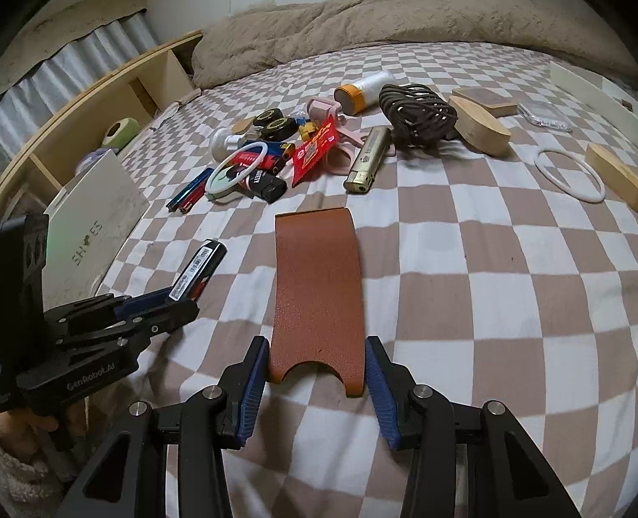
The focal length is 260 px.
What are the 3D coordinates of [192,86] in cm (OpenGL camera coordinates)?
(-52.3, 74.2, -81.3)

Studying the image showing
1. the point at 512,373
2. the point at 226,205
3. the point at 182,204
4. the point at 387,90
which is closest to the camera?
the point at 512,373

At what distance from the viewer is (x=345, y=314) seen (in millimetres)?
121

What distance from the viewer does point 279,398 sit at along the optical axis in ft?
0.374

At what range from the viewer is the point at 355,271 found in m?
0.132

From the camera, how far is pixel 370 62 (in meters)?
0.438

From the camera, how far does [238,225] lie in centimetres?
21.7

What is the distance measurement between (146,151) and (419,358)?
2.498 ft

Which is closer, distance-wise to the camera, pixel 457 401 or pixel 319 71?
pixel 457 401

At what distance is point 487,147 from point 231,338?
0.244 meters

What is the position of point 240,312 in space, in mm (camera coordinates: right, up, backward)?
(-50, -34, -157)

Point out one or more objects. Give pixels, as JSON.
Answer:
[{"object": "ring", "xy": [569, 177]}]

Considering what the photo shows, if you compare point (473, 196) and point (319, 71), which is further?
point (319, 71)

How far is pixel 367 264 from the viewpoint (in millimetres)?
148

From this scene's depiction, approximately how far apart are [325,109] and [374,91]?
0.087 metres

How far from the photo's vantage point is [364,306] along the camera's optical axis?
0.132m

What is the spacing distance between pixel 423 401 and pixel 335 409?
49 millimetres

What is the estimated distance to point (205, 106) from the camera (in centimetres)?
62.1
